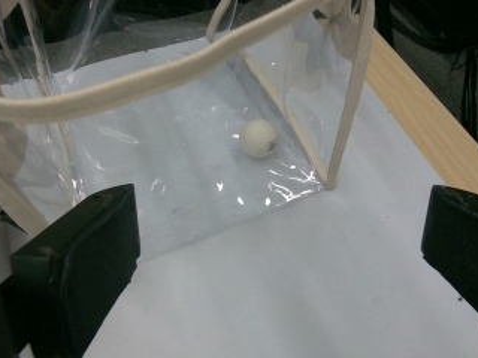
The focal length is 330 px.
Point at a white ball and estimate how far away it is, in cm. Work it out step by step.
Location: (259, 133)
Edge pixels: (239, 138), (277, 138)
Size in the image = 277 - 239 = 38 px
Real size ≈ 4.2 cm
Depth = focal length * real size / size in the image = 330 * 4.2 / 38 = 36.5 cm
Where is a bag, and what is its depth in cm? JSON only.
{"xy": [142, 78], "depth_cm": 11.8}
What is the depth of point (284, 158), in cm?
35.9
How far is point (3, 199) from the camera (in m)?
0.157
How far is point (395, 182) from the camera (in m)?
0.354
